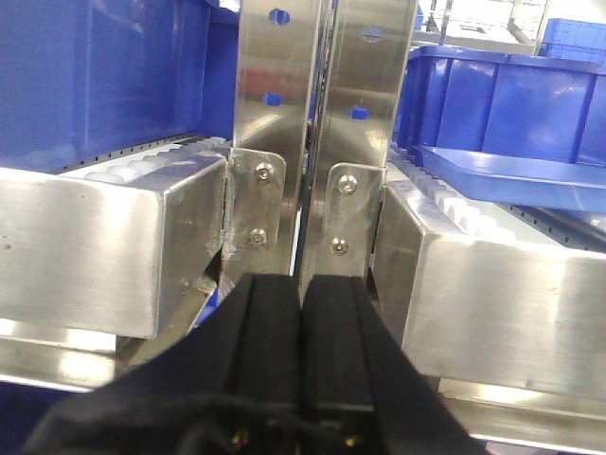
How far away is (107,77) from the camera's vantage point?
37.5 centimetres

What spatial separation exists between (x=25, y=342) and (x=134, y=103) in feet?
0.839

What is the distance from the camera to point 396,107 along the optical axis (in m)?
0.300

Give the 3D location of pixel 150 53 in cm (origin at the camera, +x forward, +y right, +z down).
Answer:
(46.2, -13.9, -15.0)

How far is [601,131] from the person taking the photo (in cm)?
66.5

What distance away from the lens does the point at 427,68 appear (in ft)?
2.331

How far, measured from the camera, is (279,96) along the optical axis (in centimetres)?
29.7

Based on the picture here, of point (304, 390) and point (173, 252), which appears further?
point (173, 252)

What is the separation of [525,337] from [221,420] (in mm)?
185

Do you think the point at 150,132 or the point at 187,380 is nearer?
the point at 187,380

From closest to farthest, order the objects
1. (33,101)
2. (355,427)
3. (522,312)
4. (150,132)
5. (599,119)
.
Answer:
(355,427) → (522,312) → (33,101) → (150,132) → (599,119)

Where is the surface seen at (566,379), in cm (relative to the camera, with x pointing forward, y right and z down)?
(20.6, 12.0, 7.5)

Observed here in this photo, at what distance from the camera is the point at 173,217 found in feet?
0.681

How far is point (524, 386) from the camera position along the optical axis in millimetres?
208

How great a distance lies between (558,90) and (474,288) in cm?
60.3

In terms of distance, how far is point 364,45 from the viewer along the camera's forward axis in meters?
0.288

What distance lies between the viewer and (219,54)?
0.647 m

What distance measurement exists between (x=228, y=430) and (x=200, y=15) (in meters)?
0.591

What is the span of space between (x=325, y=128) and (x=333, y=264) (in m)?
0.095

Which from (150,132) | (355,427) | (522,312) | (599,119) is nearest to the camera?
(355,427)

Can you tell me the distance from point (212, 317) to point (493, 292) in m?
0.152

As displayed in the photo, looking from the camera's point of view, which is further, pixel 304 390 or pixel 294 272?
pixel 294 272

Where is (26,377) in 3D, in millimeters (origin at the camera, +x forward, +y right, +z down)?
(244, -137, 88)
